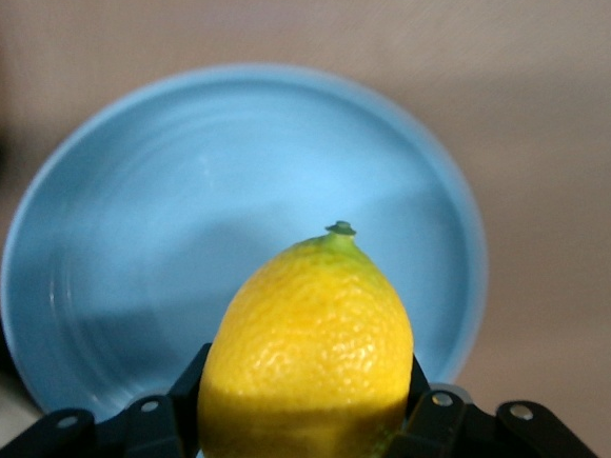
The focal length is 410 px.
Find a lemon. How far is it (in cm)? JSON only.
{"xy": [306, 374], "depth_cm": 9.6}
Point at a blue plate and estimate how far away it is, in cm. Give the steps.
Pixel: (215, 167)
Endpoints: (3, 261), (476, 208)
Size in pixels = sqrt((476 - 3)**2 + (261 - 208)**2) = 476 px
True size ~ 21.7 cm
Distance from the camera = focal length * true size / size in pixels = 410 * 21.7 / 476 = 18.7 cm
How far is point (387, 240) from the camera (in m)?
0.20
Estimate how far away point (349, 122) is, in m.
0.18
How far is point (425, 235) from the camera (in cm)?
20.1
